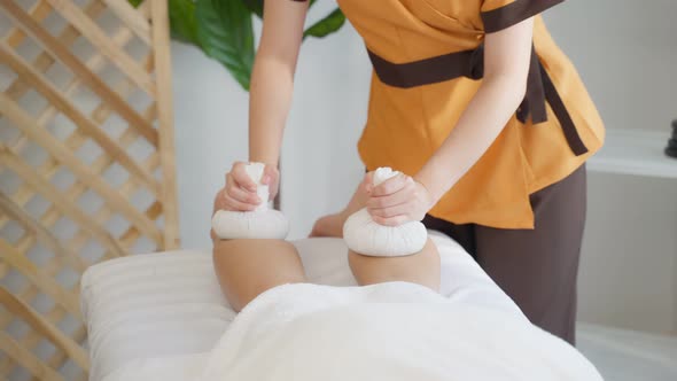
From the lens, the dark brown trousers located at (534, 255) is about 2.27 metres away.
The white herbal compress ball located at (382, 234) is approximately 0.11 metres in width.
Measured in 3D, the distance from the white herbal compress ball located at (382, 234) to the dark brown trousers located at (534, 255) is 0.46 metres.
